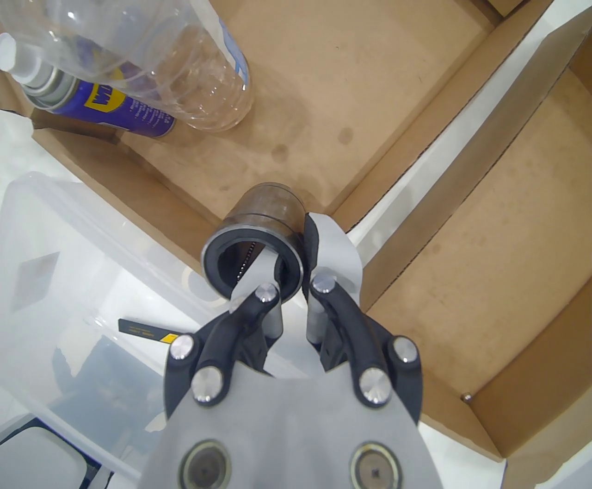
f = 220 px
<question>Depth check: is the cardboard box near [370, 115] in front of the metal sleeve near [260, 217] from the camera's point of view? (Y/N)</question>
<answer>N</answer>
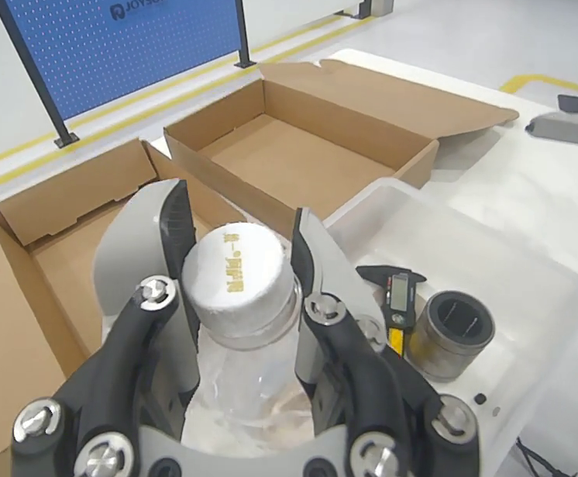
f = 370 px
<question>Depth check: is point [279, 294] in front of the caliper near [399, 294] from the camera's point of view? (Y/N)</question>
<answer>Y</answer>
